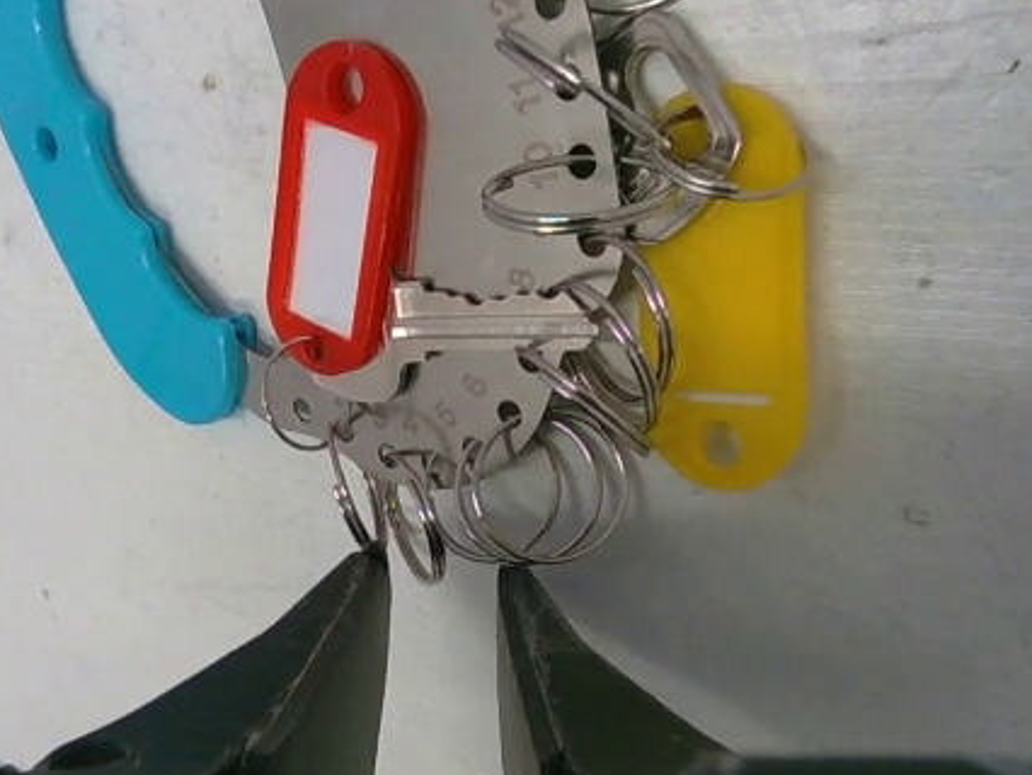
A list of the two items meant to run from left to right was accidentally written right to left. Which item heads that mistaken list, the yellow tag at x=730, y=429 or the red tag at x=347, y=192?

the yellow tag

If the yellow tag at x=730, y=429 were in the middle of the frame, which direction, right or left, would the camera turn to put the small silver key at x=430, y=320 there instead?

left

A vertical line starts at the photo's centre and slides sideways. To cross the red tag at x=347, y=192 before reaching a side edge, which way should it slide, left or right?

left

